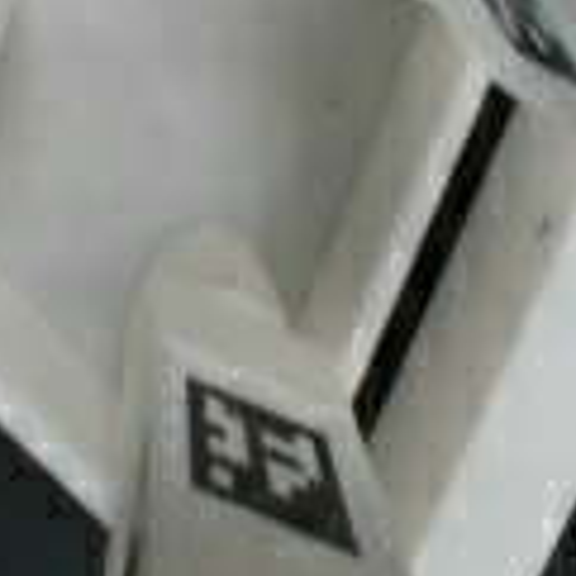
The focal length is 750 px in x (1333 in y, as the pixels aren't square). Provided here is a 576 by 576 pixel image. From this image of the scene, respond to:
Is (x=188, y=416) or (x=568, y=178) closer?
(x=188, y=416)

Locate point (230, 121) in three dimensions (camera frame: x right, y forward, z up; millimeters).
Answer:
(-11, 146, 18)

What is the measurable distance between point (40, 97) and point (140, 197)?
21 mm

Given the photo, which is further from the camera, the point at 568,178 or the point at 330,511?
the point at 568,178

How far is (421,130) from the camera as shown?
0.132m

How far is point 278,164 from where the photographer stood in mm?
149

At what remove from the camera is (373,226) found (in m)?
0.137

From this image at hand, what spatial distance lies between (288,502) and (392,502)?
63 millimetres

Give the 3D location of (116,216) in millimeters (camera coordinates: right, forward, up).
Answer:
(-33, 145, 8)

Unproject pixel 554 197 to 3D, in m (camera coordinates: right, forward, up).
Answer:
(0.046, 0.138, 0.009)

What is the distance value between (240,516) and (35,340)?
0.072 m

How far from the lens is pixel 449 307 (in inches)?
6.03

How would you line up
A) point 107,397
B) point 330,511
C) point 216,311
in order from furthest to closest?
point 107,397 → point 216,311 → point 330,511

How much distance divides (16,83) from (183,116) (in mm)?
31

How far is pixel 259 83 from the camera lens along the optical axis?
146 mm

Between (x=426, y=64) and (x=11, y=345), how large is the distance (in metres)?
0.080

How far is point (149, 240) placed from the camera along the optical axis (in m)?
0.147

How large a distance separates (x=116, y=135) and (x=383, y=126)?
5.1 cm

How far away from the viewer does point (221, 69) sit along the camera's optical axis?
0.144 metres

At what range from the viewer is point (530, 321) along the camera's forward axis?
135 mm

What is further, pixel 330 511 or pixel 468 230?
pixel 468 230

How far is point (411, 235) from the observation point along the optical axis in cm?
12.8

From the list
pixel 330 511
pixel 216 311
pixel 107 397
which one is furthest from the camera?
pixel 107 397
